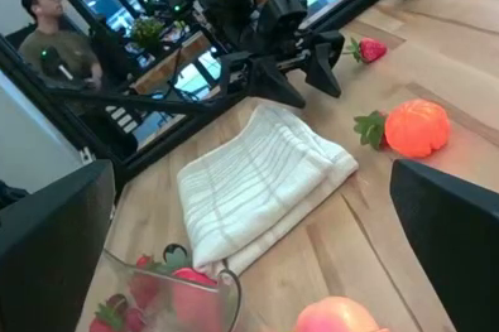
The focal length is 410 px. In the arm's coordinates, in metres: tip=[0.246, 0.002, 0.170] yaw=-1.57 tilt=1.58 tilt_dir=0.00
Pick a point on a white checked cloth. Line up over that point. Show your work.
White checked cloth: pixel (262, 179)
Going straight down, the gripper lands: below the image
Offset right in the image ≈ -0.081 m
Offset up in the image ≈ 0.293 m
Image right, in the arm's axes = (cos(yaw), sin(yaw)) = (cos(-1.57), sin(-1.57)) = (0.001, -1.000)
Image up, in the arm's axes = (-sin(yaw), cos(yaw)) = (1.000, 0.001)
Move = offset right × image right + offset up × image up = -0.081 × (0.001, -1.000) + 0.293 × (1.000, 0.001) = (0.293, 0.081) m
New position = tip + move = (0.246, 0.002) + (0.293, 0.081) = (0.539, 0.083) m
Distance to move = √(0.293² + 0.081²) = 0.304 m
Lined up before moving (within 0.02 m)? 0.304 ≥ 0.02, so no
